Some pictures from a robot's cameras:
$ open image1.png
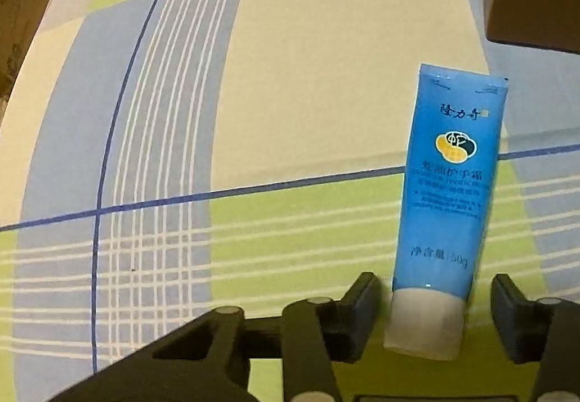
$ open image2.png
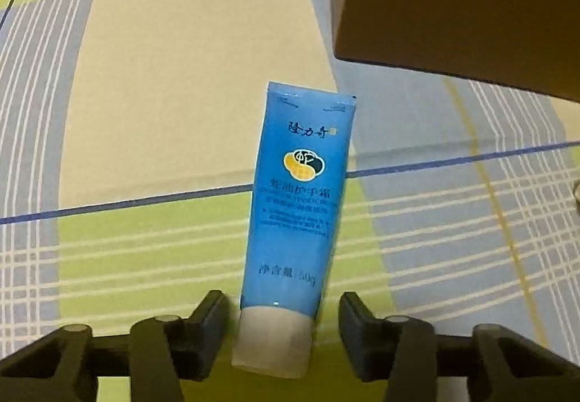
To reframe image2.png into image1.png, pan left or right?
Left.
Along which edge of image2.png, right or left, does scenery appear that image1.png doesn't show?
Right.
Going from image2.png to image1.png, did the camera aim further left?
Yes.
